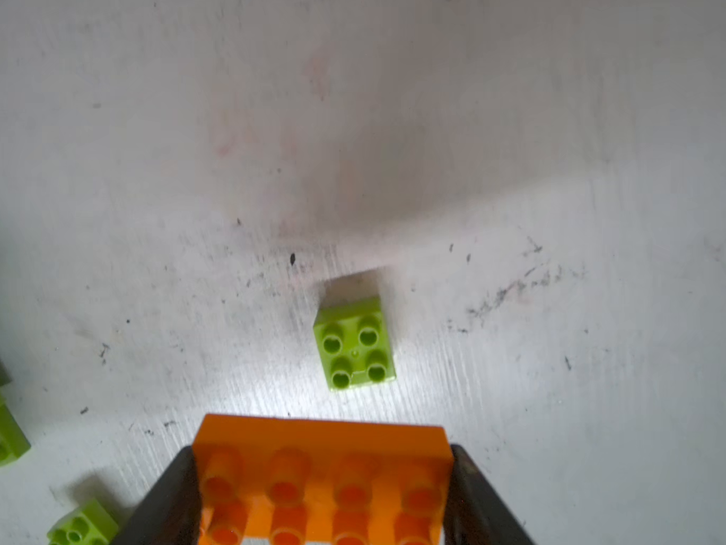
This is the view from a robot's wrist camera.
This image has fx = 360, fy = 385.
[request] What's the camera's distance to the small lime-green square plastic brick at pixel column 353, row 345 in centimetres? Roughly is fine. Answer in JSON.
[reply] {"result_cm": 16}
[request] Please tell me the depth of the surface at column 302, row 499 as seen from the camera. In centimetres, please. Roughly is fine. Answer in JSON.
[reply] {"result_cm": 8}
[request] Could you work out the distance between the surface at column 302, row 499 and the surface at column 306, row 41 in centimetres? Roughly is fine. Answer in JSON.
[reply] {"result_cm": 16}
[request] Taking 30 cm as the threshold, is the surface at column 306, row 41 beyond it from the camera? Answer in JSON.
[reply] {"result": false}
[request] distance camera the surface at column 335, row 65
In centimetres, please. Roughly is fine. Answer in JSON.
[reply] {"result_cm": 16}
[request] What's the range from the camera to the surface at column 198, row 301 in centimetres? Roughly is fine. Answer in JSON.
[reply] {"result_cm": 18}
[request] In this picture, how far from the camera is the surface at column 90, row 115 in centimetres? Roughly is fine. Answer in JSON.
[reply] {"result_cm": 16}
